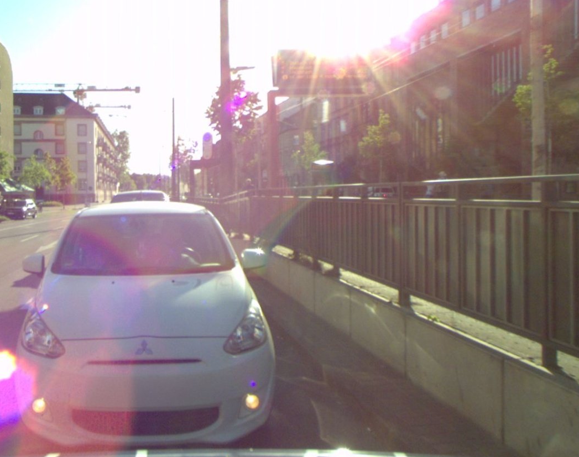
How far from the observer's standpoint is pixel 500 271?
3.28 metres

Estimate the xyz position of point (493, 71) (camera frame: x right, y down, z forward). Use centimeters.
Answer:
(1538, -1296, 4675)

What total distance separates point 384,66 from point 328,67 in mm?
55434

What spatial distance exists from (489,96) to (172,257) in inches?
1864

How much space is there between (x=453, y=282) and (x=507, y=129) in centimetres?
4908

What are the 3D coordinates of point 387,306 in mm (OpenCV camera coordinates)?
(748, 665, 4849)

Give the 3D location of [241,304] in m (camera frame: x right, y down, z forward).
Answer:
(-0.37, 0.52, 3.53)

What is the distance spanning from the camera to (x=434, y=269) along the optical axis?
3943 mm

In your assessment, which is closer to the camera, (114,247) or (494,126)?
(114,247)

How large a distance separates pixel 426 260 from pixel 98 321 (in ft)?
7.77

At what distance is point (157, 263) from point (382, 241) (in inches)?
92.4

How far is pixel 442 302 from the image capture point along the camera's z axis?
3.85m

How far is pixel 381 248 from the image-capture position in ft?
15.4

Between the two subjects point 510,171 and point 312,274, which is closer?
point 312,274

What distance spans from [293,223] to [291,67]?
10.2 ft

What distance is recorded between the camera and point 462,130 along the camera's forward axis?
161ft

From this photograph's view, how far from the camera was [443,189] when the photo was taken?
23.4 m

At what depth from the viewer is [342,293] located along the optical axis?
5.58 meters

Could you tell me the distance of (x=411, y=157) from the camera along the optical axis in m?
53.8

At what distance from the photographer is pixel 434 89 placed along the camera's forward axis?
54.6 m

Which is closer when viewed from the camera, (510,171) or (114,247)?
(114,247)

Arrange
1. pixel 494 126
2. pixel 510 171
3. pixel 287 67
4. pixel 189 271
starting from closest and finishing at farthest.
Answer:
pixel 189 271, pixel 287 67, pixel 510 171, pixel 494 126

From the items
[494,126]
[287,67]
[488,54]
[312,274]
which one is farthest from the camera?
[494,126]
